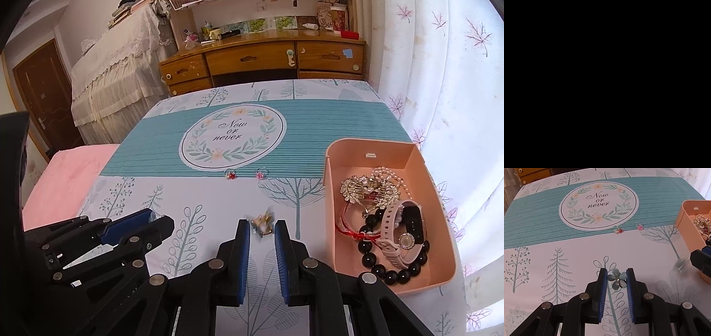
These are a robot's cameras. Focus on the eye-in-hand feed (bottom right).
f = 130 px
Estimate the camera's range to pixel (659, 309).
about 7 cm

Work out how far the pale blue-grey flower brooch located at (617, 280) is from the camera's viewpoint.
about 13 cm

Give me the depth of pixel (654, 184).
about 33 cm

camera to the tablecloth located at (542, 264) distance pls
about 21 cm

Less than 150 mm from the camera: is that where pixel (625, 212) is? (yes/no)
no

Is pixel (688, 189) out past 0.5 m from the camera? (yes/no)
no

